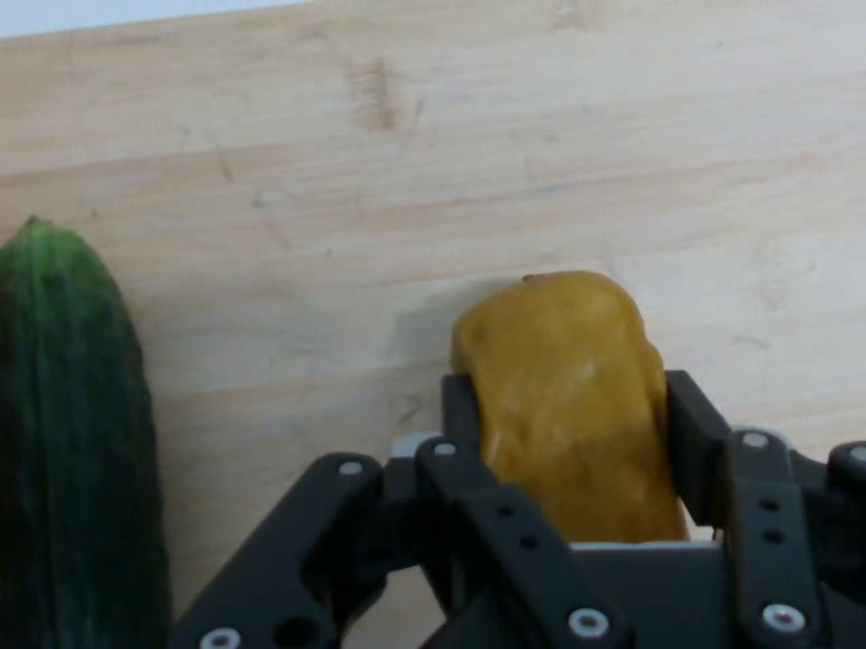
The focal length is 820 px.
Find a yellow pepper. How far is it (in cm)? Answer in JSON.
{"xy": [575, 407], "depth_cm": 17.2}
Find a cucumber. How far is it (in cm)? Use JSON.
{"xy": [68, 460], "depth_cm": 17.8}
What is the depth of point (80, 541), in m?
0.176
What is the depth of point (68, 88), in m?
0.217
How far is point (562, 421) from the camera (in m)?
0.171
